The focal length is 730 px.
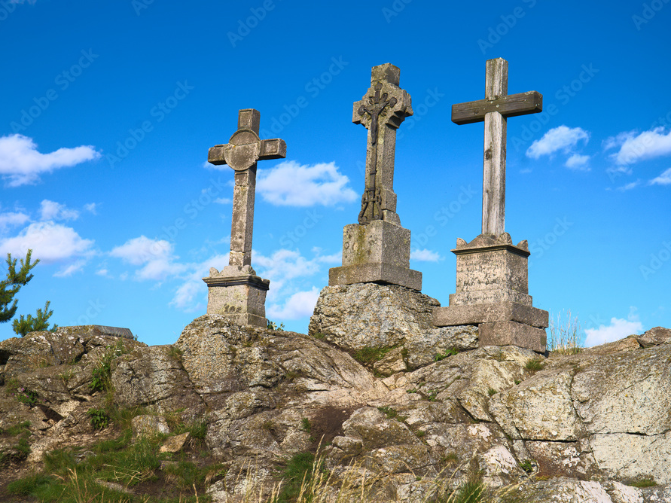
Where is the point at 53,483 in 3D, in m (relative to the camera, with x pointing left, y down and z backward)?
(3.17, 2.60, -8.29)

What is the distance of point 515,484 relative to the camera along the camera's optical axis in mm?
6450

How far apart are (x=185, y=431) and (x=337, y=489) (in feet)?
8.77

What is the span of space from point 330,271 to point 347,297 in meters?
0.65

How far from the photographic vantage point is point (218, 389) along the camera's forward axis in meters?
9.43

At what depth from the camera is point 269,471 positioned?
757 centimetres

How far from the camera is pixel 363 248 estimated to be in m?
10.9

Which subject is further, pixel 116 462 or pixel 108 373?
pixel 108 373

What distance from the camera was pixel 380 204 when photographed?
1109 centimetres

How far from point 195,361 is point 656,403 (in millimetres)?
5708

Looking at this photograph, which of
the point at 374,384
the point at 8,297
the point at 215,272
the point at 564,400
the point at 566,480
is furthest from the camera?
the point at 8,297

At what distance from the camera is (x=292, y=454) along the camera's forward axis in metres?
7.90

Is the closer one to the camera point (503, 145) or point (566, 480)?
point (566, 480)

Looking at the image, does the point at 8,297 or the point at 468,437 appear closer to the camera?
the point at 468,437

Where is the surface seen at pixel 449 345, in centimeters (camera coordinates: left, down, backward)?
(-151, 125, -972)

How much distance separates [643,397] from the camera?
749 cm

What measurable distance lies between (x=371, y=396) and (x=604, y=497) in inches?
128

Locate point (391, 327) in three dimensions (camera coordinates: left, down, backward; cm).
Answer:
(-78, 106, -1029)

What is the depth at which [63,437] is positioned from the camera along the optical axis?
9.44 metres

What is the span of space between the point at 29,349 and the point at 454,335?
6223 millimetres

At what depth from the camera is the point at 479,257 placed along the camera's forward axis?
999cm

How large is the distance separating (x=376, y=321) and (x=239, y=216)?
3222 millimetres

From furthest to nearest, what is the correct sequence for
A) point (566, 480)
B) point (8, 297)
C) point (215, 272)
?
point (8, 297) → point (215, 272) → point (566, 480)
